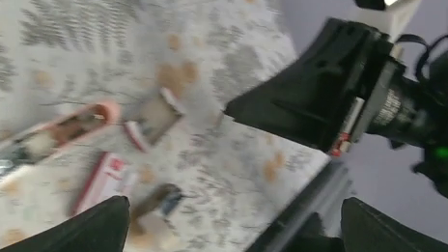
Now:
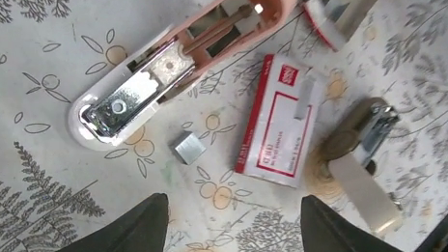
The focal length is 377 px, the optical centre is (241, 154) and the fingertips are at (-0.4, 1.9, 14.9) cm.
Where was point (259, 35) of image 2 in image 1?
[97, 130]
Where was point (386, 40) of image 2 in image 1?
[178, 151]
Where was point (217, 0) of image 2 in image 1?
[74, 113]
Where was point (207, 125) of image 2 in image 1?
[59, 186]
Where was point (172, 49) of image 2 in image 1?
[44, 134]
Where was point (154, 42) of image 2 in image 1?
[32, 130]
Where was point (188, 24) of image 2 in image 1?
[54, 123]
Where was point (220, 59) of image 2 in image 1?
[72, 145]
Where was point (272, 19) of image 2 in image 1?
[106, 123]
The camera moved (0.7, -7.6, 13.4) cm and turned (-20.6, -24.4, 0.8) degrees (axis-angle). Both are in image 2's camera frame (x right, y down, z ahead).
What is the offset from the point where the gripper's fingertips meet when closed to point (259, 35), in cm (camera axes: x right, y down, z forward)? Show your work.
Same point in image 1: (97, 130)
Lens distortion: small
Corrected for the turn = (97, 130) rotated by (20.6, 24.4, -0.8) degrees = (259, -10)
Disparity in y = -10 − 35 = -45 px
Pixels from centre = -10 − 154 = -164 px
Depth = (focal length × move down − pixels from centre × move ahead) ÷ disparity = (377 × (-7.6) − (-164) × 13.4) ÷ (-45) = (-2865.2 − (-2197.6)) ÷ (-45) = -667.6 ÷ (-45) = 14.8 cm
Right of the camera = (x − centre x) × depth ÷ focal length = (259 − 241) × 14.8 ÷ 377 = 0.7 cm
Down from the camera = (y − centre y) × depth ÷ focal length = (35 − 154) × 14.8 ÷ 377 = -4.7 cm
From the fingertips = (right, down, depth) − fingertips = (0.7, -4.7, 14.8) − (-0.4, 1.9, 14.9) = (1.1, -6.6, -0.1) cm
Between the fingers? no
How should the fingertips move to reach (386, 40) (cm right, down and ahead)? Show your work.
Same point in image 1: (178, 151)
Lens distortion: small
Corrected for the turn = (178, 151) rotated by (20.6, 24.4, -0.8) degrees = (344, 5)
Disparity in x = 344 − 386 = -42 px
Pixels from centre = 344 − 241 = 103 px
Depth = (focal length × move right − pixels from centre × move ahead) ÷ disparity = (377 × 0.7 − 103 × 13.4) ÷ (-42) = (263.9 − 1380.2) ÷ (-42) = -1116.3 ÷ (-42) = 26.6 cm
Right of the camera ≈ 10.4 cm
Down from the camera ≈ -8.2 cm
From the fingertips = (right, down, depth) − fingertips = (10.4, -8.2, 26.6) − (-0.4, 1.9, 14.9) = (10.8, -10.1, 11.7) cm
Between the fingers? no
